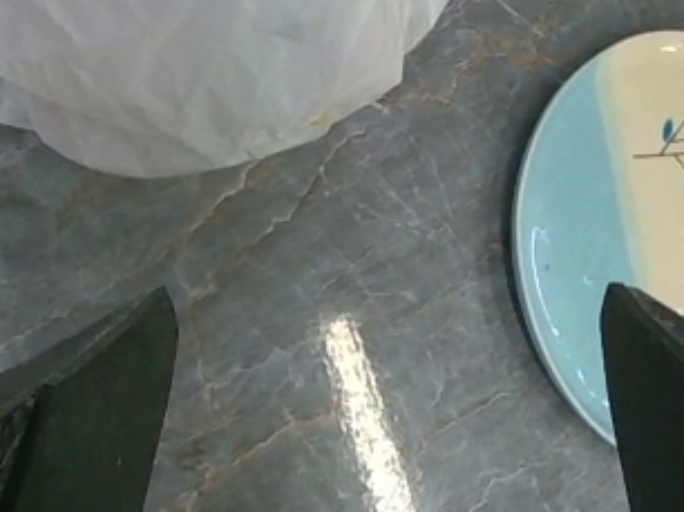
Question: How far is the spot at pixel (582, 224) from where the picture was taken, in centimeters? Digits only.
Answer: 38.4

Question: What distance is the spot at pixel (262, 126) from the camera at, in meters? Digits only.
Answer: 0.256

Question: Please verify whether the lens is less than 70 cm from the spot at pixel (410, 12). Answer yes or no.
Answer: Yes.

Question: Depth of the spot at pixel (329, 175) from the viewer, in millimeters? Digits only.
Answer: 356

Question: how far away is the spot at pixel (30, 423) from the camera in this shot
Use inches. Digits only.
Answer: 3.7

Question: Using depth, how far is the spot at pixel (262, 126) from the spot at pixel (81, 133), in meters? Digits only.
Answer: 0.063

